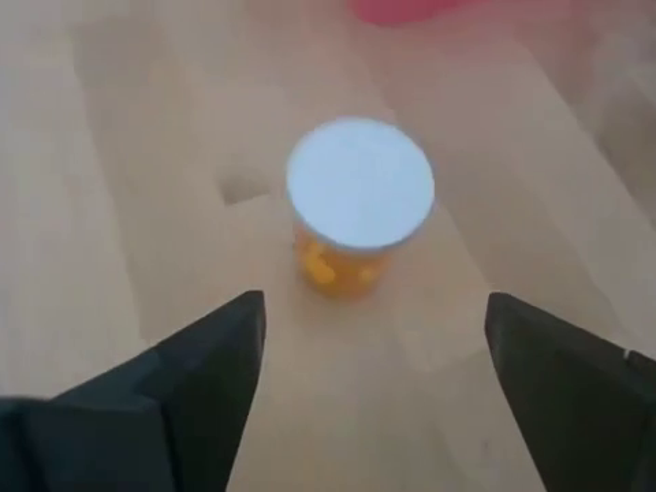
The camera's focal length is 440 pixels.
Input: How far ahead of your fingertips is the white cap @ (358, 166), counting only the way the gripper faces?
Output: 4.1 cm
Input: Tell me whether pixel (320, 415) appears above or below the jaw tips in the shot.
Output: below
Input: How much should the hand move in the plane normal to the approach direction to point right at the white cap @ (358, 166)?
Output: left by 0.4 cm, then up by 3.1 cm
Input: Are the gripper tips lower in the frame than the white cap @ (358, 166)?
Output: yes
